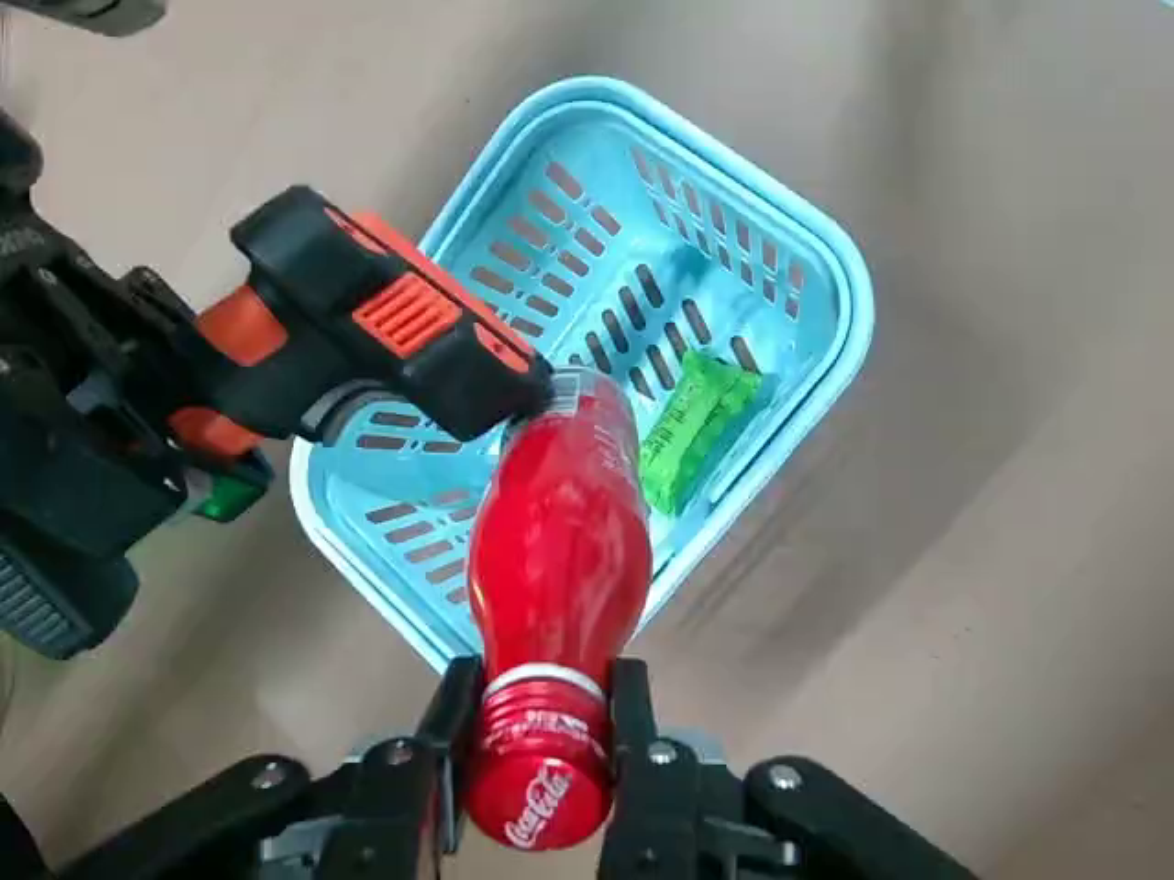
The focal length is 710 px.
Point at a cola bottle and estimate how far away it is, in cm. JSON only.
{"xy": [554, 532], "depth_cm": 16.3}
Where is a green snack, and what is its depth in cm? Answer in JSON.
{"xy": [692, 426], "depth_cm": 50.4}
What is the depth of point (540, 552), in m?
0.159
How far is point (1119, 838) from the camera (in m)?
0.458
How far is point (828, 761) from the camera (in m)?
0.514
